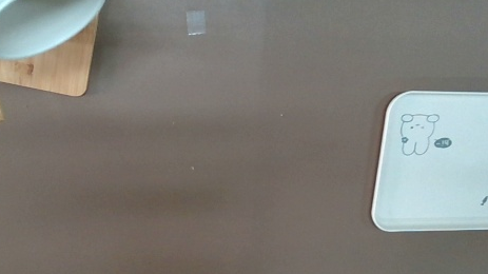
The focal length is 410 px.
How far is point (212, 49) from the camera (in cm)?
54.9
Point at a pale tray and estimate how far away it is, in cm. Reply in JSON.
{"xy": [450, 174], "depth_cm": 62.9}
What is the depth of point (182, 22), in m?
0.54
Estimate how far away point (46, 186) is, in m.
0.58
